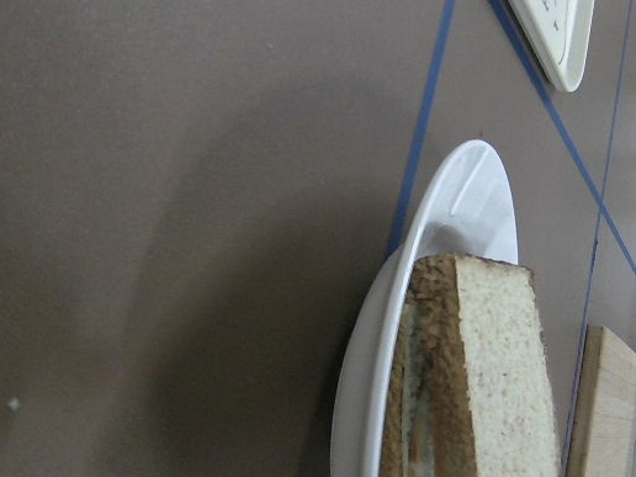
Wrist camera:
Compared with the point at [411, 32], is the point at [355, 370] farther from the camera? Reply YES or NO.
NO.
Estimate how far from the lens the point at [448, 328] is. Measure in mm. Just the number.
195
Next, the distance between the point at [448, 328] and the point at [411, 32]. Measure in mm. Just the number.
138
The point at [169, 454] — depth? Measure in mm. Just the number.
164
